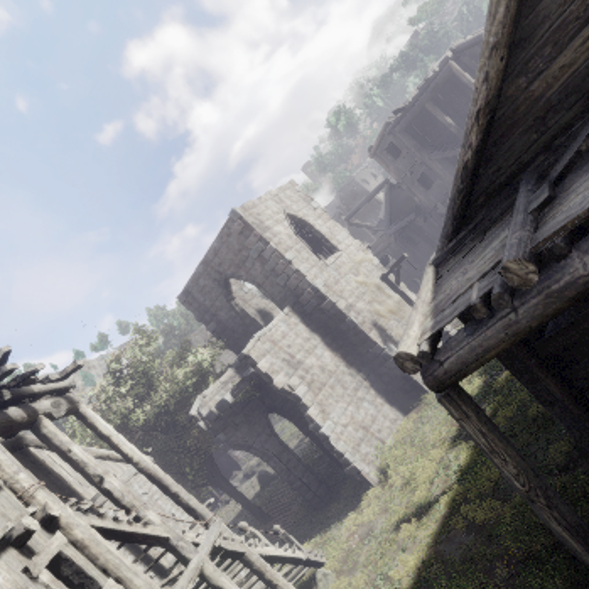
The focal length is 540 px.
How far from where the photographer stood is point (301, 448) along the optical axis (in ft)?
106

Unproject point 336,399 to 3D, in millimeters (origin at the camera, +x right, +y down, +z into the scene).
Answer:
(1642, 4242, 21245)

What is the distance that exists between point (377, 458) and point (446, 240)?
1265cm

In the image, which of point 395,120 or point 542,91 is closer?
point 542,91

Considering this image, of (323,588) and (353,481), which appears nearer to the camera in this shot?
(323,588)

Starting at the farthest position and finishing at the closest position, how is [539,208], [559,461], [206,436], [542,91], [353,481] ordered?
[206,436] → [353,481] → [559,461] → [542,91] → [539,208]

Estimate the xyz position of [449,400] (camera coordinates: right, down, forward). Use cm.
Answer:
(233, 165, 821)

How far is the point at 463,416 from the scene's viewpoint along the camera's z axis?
26.9 feet

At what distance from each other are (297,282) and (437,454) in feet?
31.1

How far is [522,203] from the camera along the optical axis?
779 cm

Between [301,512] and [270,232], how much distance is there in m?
12.2

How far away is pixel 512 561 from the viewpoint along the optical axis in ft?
34.3

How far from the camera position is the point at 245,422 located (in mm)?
21975

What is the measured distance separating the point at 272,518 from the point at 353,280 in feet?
39.4

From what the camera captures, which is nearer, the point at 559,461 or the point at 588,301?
the point at 588,301

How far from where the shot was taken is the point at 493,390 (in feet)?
61.8

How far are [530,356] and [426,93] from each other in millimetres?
28049

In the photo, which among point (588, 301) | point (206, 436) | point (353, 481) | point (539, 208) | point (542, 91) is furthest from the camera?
point (206, 436)

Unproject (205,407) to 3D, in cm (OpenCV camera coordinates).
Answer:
(-366, 465, 2130)

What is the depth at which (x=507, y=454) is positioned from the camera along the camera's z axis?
8.15 metres

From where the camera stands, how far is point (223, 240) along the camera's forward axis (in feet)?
80.3

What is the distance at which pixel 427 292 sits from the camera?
9317mm

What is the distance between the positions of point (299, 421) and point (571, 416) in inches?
613
